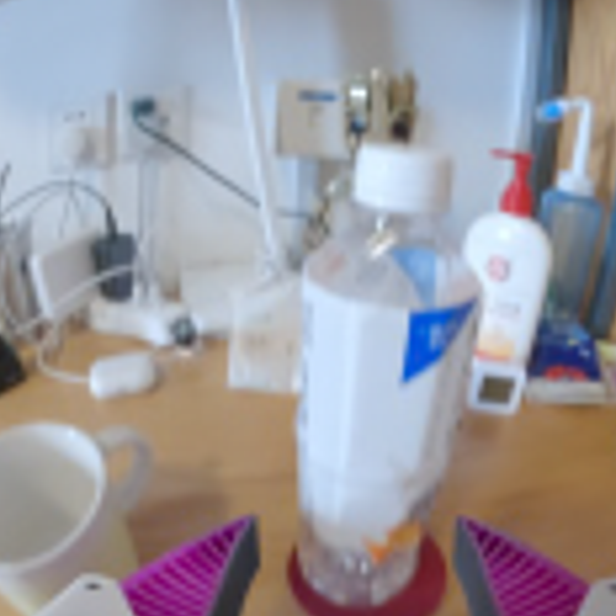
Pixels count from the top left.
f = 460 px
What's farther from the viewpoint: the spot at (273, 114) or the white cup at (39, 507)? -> spot at (273, 114)
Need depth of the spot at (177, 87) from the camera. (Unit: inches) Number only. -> 18.4
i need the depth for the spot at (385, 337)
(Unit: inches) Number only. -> 5.4
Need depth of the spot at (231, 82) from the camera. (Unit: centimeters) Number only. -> 47.5
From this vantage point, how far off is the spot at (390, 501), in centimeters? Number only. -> 16.7
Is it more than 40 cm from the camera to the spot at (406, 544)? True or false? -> false
